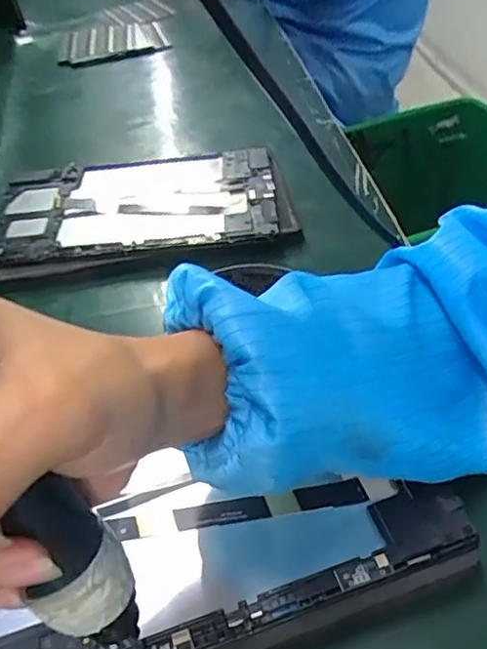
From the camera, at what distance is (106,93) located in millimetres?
754

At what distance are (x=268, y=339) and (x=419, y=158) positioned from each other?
0.836 metres

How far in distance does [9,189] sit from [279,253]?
0.875 feet

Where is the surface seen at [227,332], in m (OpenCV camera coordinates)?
(-0.005, 0.004, 0.204)

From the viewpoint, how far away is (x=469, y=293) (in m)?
0.280

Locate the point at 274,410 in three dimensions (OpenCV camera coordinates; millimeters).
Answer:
(11, 30, 201)

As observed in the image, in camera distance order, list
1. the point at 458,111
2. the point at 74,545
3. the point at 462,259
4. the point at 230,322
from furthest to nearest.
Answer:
the point at 458,111, the point at 462,259, the point at 230,322, the point at 74,545

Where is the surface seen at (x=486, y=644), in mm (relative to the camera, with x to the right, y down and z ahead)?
(114, 150, 251)

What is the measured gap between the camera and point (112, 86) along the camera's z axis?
771 millimetres

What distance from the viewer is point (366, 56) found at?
3.595 ft

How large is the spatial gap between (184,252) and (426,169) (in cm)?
61.9

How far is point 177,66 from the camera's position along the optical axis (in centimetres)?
77.1

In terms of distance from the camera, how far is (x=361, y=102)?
3.796 ft

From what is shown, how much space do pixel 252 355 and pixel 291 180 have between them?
0.378 m

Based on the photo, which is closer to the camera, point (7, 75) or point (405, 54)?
point (7, 75)

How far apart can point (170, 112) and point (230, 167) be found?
0.618 ft

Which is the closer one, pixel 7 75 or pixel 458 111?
pixel 7 75

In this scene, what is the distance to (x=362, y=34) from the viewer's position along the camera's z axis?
107.1 centimetres

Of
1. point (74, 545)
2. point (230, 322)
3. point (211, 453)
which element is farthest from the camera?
point (211, 453)

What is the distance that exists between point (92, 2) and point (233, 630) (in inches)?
39.49

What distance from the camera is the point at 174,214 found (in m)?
0.534

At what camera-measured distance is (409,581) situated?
0.253 m

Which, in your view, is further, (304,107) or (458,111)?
(458,111)
